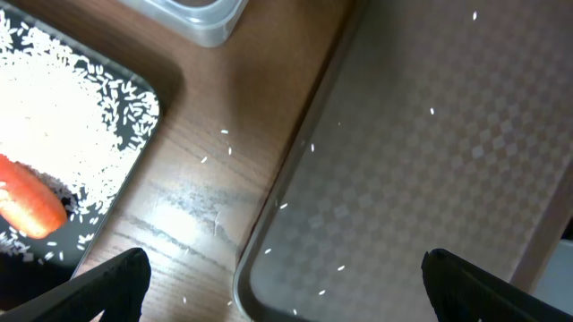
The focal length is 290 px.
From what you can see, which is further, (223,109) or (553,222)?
(553,222)

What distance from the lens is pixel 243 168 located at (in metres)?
0.248

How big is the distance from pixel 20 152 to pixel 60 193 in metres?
0.041

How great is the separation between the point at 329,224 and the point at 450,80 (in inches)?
6.89

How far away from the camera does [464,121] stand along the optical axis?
0.906 feet

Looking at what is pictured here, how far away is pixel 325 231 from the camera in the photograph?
0.267 meters

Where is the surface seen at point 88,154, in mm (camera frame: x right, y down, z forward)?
(-154, -6, 222)

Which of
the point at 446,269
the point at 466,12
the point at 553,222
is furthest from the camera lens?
the point at 553,222

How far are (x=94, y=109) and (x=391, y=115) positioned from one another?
245mm

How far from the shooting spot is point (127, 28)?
0.220 meters

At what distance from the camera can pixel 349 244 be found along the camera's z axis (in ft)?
0.895

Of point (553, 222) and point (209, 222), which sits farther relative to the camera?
point (553, 222)

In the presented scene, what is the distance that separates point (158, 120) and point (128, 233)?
98 mm

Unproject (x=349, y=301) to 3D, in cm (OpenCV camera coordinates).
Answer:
(5.9, 13.7, 28.1)

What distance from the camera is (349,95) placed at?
0.254 metres

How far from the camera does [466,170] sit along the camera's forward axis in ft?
0.931

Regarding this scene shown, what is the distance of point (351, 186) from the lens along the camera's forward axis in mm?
265
